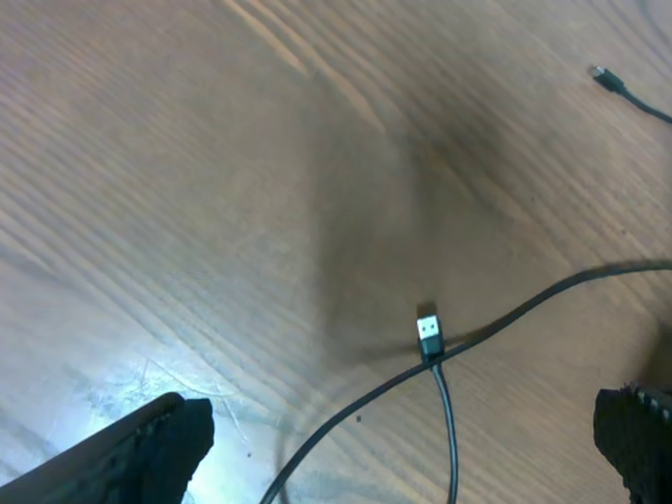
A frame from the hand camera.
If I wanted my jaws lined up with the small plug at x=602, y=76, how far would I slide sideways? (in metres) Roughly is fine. 0.15 metres right
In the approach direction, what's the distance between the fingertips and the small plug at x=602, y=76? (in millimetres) Around 304 millimetres
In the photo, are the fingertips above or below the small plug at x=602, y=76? Below
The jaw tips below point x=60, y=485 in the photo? No
